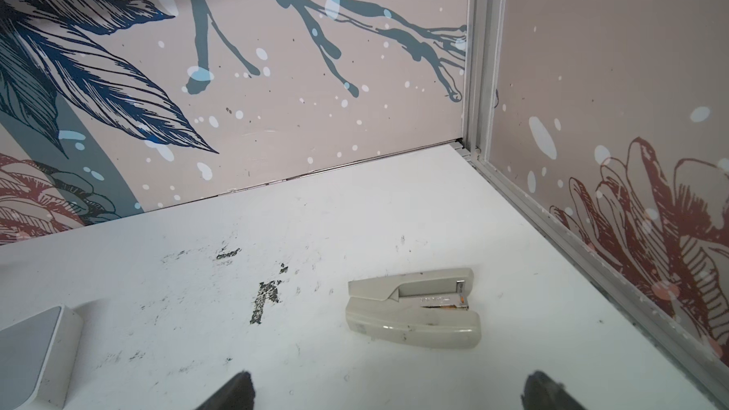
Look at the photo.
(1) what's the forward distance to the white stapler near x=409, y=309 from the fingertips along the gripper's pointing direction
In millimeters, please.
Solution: 95
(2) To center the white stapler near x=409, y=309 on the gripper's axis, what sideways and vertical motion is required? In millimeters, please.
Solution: right: 16, then down: 55
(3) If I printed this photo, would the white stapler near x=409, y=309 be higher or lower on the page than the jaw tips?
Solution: higher
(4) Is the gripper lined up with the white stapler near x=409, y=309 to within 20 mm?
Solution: no
